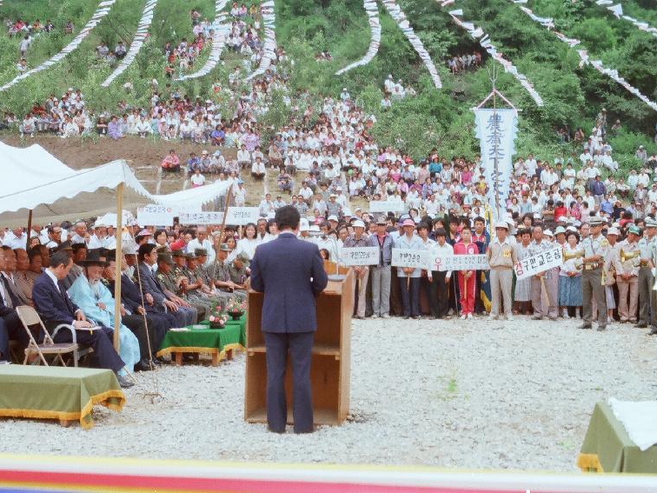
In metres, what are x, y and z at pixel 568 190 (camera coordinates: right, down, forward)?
(6.68, -1.55, 25.46)

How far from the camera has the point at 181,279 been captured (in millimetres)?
12155

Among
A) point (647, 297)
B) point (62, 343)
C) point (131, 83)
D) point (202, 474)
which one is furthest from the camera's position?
point (131, 83)

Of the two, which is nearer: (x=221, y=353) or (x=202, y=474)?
(x=202, y=474)

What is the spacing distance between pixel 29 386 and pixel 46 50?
3216 centimetres

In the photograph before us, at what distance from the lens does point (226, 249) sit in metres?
14.4

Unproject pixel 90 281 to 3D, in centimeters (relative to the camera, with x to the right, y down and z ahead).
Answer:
(-254, 37, 980)

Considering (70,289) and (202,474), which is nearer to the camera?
(202,474)

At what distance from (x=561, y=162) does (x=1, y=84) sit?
19.7 metres

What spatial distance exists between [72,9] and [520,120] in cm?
2011

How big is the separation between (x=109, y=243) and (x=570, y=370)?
933cm

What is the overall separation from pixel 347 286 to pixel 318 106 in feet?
87.5

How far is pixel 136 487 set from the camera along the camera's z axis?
190cm

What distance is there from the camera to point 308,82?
35406 millimetres

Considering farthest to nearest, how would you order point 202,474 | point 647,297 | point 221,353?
1. point 647,297
2. point 221,353
3. point 202,474

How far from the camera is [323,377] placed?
25.0ft

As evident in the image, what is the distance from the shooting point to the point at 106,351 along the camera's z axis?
893 cm

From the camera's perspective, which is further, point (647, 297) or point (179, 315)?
point (647, 297)

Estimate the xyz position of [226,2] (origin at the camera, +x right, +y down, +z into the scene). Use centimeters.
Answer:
(-102, -244, 916)

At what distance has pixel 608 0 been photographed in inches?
406

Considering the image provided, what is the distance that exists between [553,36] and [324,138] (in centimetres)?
1309

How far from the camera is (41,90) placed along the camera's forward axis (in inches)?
1292

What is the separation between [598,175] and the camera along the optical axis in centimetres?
2888
